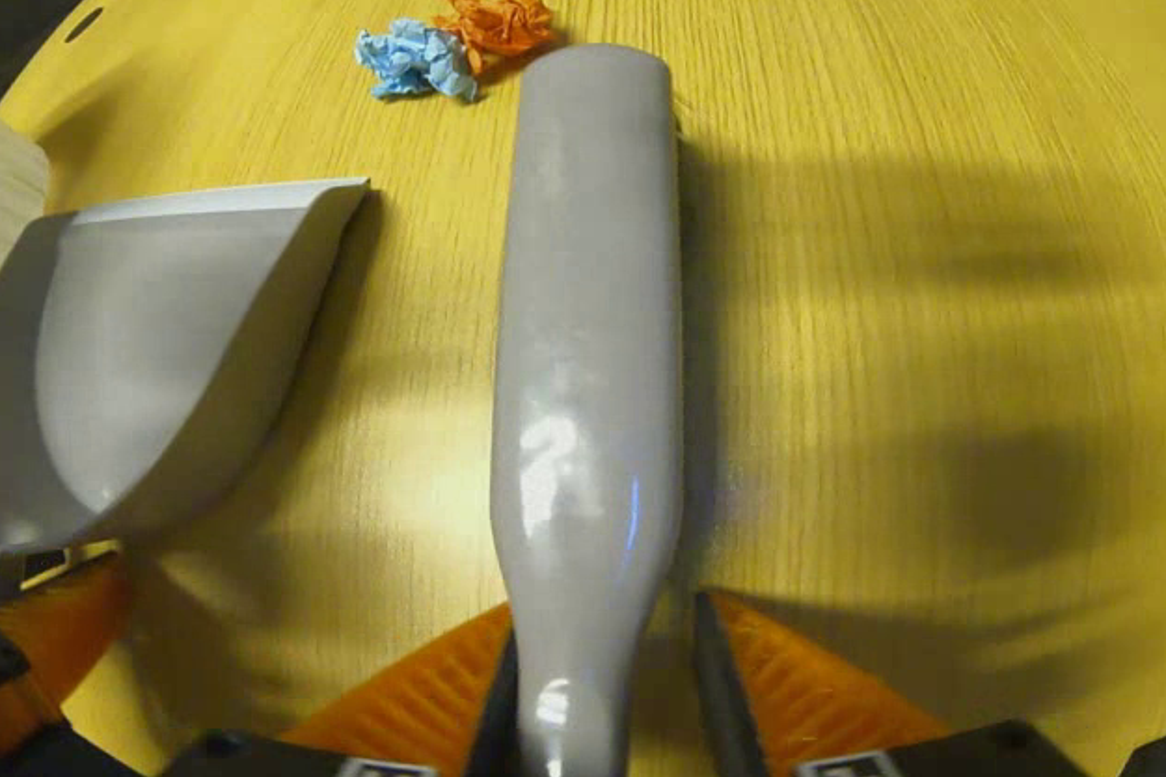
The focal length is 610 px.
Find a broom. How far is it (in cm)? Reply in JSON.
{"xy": [587, 394], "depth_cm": 11.1}
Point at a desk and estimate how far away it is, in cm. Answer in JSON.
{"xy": [1001, 245], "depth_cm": 15.2}
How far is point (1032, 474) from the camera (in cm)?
14.3
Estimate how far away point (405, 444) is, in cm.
17.0
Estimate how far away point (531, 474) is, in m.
0.109
